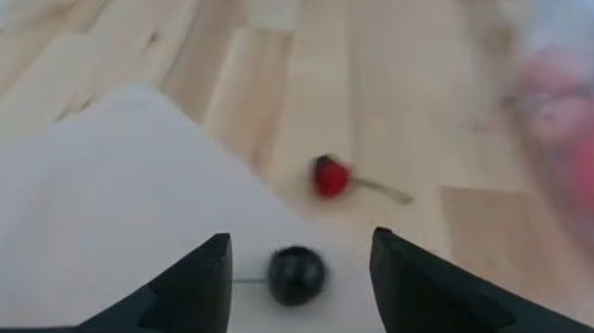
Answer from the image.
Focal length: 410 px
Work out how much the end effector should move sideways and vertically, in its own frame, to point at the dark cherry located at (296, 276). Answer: 0.4 centimeters right, 3.6 centimeters down
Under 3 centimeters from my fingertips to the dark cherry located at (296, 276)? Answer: no
